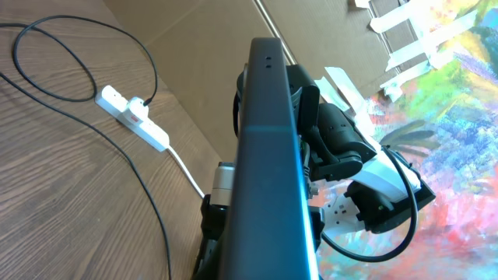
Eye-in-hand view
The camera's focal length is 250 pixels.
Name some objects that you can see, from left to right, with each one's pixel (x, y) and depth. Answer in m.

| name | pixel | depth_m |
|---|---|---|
| white power strip | [109, 99] | 0.562 |
| white plug adapter | [135, 112] | 0.575 |
| brown cardboard sheet | [199, 49] | 0.896 |
| white tape strip | [380, 25] | 0.848 |
| white tape strip | [391, 88] | 0.916 |
| colorful abstract painting | [444, 122] | 0.961 |
| white tape strip | [463, 23] | 0.834 |

